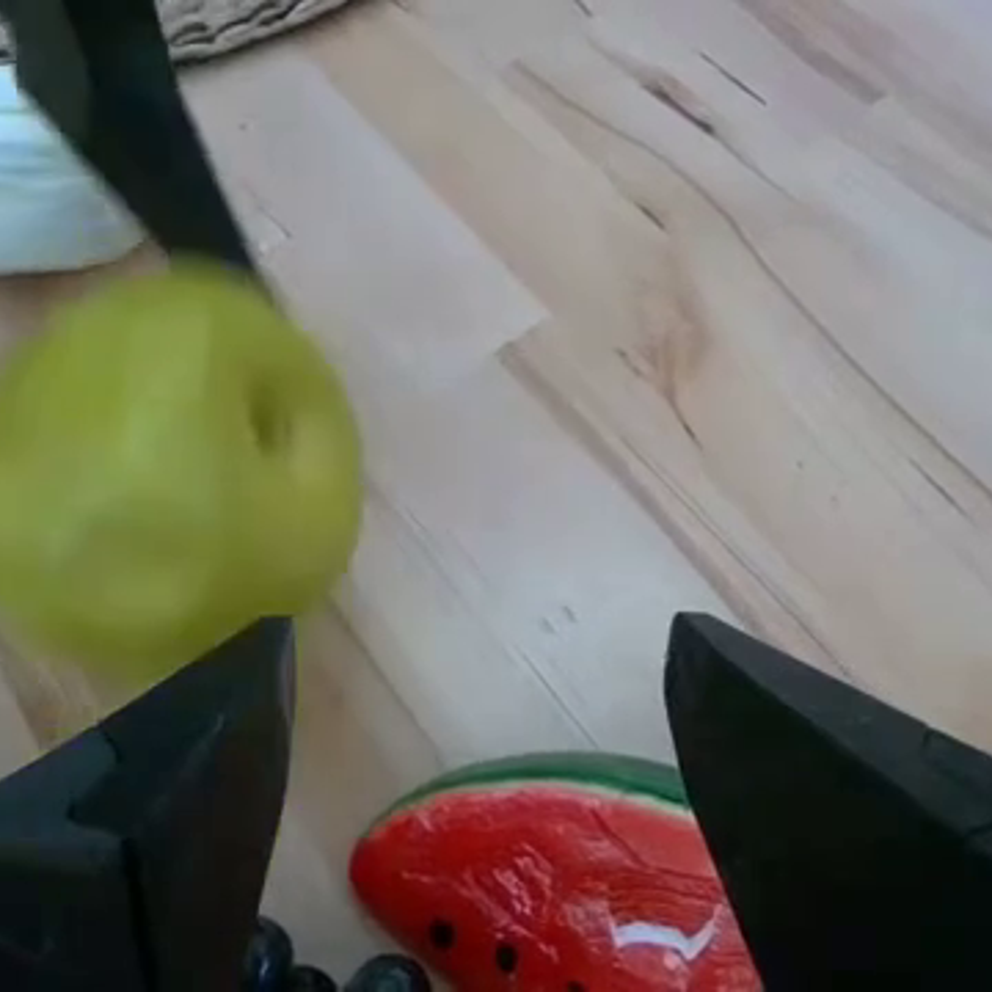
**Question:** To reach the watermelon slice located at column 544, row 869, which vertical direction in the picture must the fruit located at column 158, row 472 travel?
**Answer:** down

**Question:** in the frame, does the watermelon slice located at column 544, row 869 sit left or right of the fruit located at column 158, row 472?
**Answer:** right

